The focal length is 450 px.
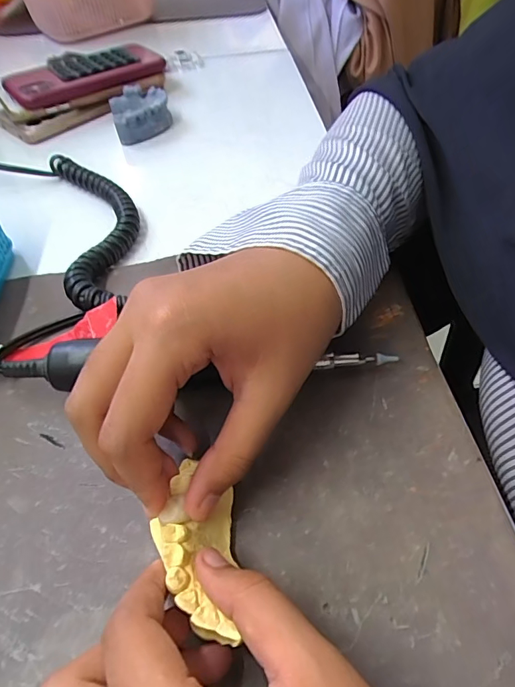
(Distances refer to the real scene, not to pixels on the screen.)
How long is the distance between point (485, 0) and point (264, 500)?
816 millimetres

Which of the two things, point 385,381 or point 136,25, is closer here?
point 385,381

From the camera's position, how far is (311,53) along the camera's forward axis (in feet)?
2.41

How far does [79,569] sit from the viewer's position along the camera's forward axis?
0.18m

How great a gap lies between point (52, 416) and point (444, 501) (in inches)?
7.56

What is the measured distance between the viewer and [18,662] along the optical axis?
0.16m

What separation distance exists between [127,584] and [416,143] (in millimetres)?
273

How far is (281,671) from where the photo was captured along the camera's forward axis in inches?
4.88

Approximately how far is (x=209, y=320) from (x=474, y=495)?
0.14m

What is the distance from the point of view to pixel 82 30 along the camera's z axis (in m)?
0.57

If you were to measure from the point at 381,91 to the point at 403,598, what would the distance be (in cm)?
28.6

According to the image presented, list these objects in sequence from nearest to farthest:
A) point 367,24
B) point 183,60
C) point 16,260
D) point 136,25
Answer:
point 16,260 → point 183,60 → point 136,25 → point 367,24

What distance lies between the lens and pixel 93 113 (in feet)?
1.43

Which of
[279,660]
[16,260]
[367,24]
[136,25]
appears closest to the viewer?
[279,660]

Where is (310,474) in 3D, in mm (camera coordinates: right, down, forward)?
(24, 60, 204)

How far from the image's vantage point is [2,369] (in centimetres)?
22.6

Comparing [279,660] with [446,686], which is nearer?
[279,660]

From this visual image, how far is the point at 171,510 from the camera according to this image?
6.68 inches

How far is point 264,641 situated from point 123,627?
0.04 m

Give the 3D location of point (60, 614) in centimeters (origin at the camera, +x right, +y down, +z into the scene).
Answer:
(-7.6, 10.5, 17.2)

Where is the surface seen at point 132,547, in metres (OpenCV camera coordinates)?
(-0.053, 0.086, 0.187)

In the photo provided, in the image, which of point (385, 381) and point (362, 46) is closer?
point (385, 381)

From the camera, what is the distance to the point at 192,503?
0.17m
